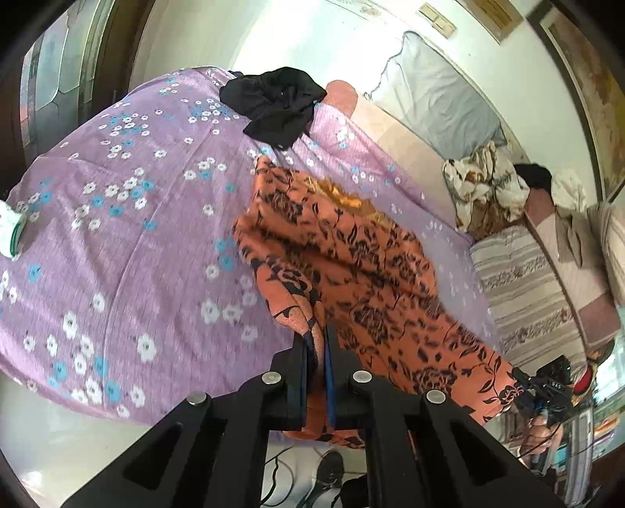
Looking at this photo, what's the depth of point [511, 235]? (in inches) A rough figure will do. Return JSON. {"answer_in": 30}
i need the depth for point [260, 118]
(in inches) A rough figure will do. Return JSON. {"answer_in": 19}
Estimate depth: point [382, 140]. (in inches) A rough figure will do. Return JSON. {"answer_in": 26}
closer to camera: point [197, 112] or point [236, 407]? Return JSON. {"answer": "point [236, 407]"}
